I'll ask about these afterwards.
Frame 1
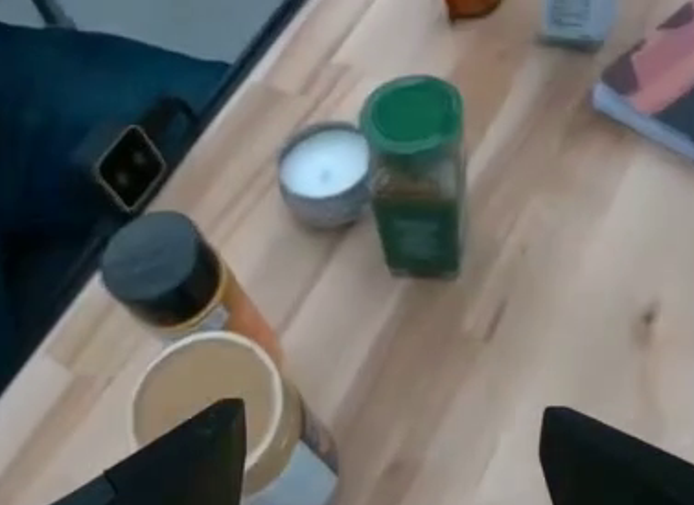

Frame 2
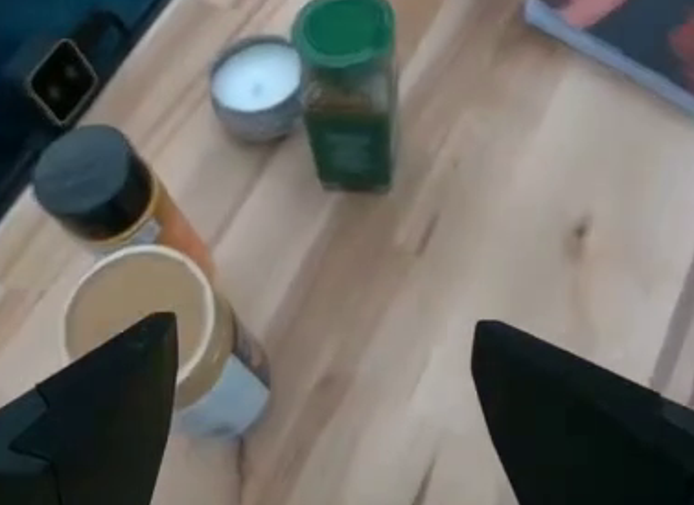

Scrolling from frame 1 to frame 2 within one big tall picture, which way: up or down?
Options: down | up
down
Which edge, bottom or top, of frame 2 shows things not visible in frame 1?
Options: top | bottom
bottom
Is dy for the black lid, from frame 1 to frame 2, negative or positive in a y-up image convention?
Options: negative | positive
positive
